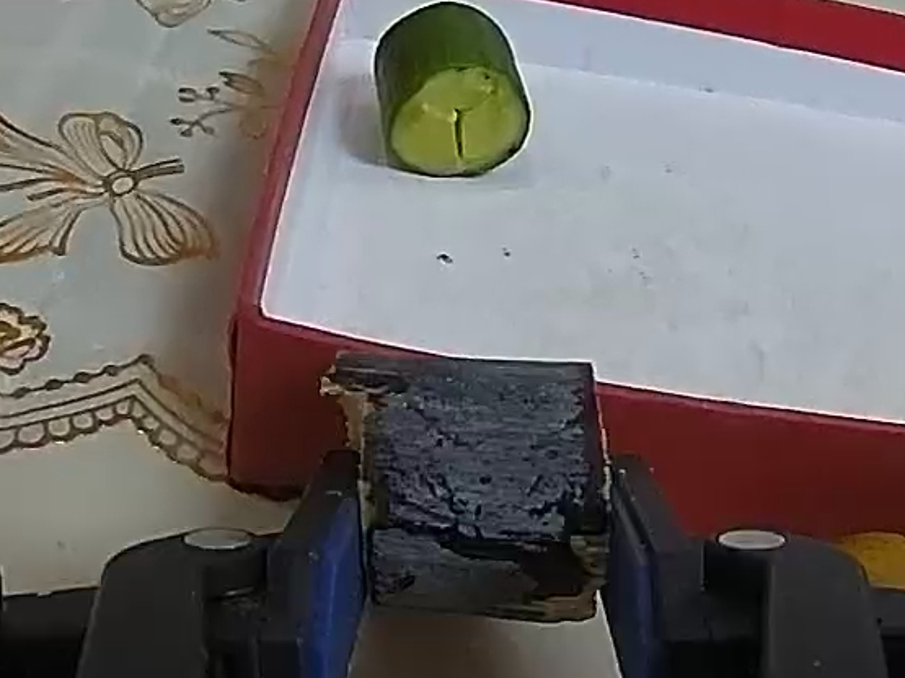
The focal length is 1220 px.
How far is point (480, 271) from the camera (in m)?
0.25
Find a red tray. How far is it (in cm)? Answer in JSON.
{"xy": [821, 468], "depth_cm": 18.7}
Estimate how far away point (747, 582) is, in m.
0.10
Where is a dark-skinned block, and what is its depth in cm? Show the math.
Pixel: (486, 476)
Endpoints: (455, 615), (473, 360)
Size in pixels = sqrt((473 - 455)^2 + (615 - 360)^2) = 256 px
Physical size: about 3.0 cm
Distance = focal length * physical size / size in pixels = 1220 * 3.0 / 256 = 14.3 cm
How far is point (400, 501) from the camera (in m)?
0.13
